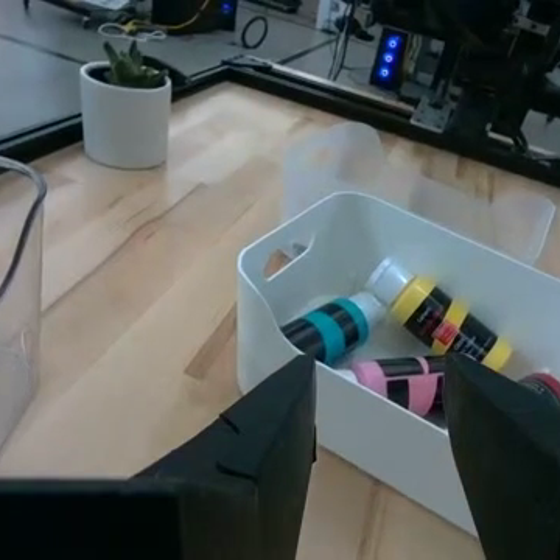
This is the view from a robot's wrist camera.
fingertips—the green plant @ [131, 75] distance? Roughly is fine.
Approximately 42 centimeters.

